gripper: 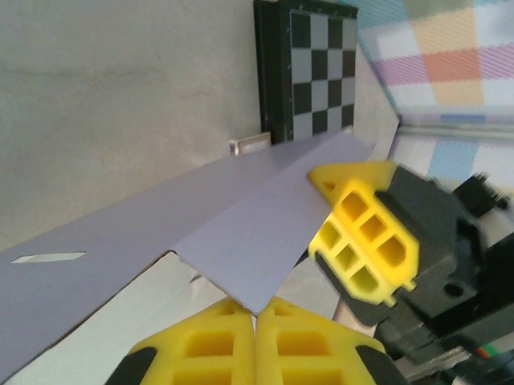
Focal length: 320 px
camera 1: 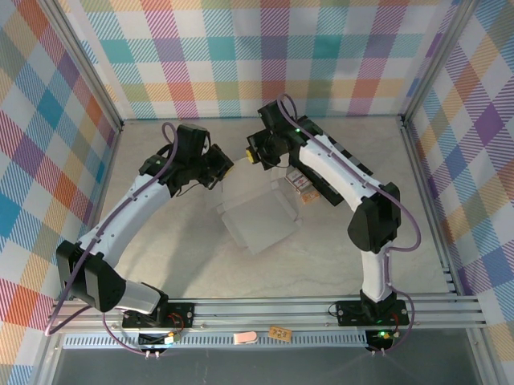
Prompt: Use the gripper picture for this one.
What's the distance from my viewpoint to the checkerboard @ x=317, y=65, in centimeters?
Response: From where the picture was taken, the checkerboard @ x=317, y=65 is about 41.7 centimetres away.

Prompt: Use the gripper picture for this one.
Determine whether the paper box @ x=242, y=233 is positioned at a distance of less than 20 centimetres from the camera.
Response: yep

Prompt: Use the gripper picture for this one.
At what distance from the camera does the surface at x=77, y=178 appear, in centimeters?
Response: Measured from the camera, the surface at x=77, y=178 is 27.0 centimetres away.

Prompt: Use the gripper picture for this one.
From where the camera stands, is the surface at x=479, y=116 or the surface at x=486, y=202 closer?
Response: Of the surface at x=479, y=116 and the surface at x=486, y=202, the one in front from the camera's view is the surface at x=486, y=202.

